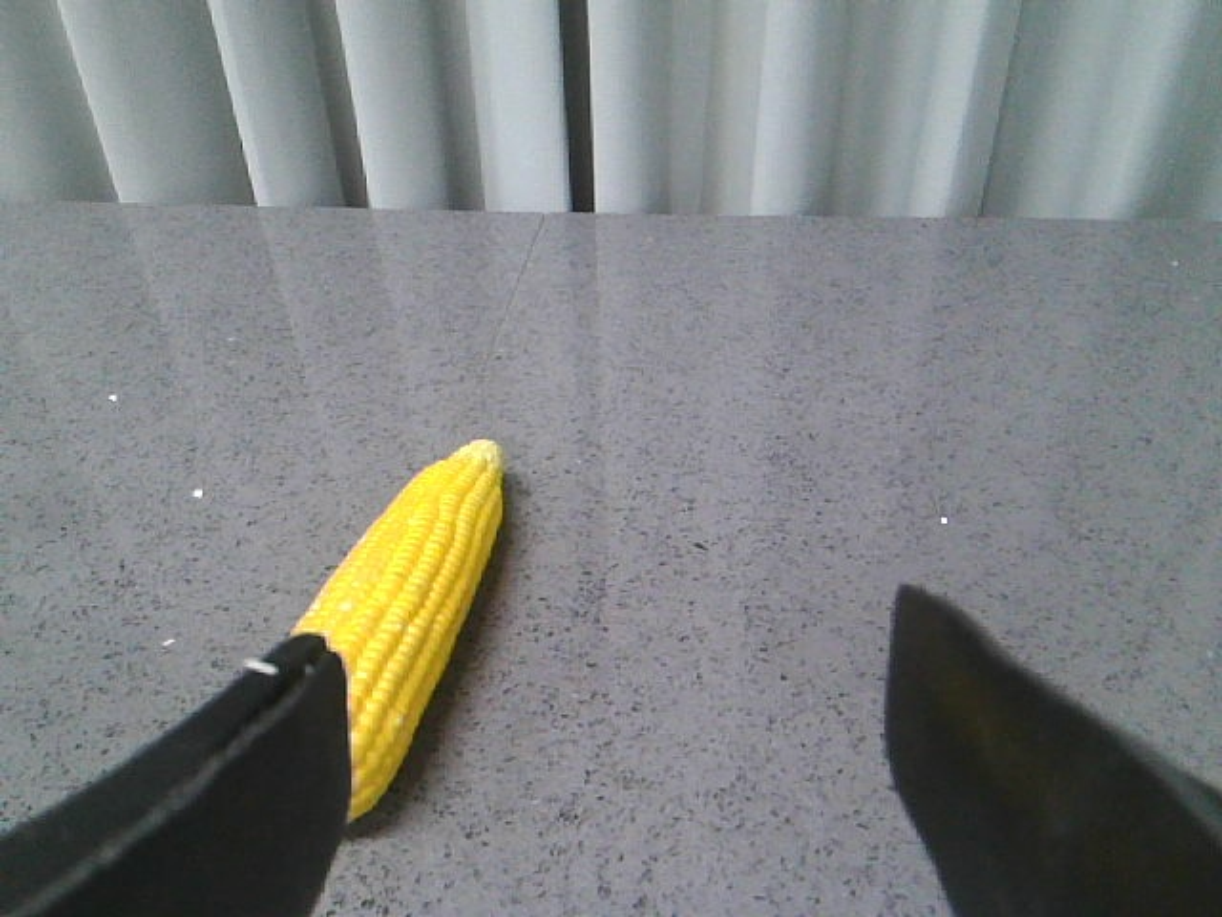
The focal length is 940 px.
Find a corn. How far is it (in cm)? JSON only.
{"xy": [392, 606], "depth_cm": 31.3}
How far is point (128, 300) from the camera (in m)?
0.591
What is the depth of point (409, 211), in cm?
69.5
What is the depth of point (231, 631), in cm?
36.4
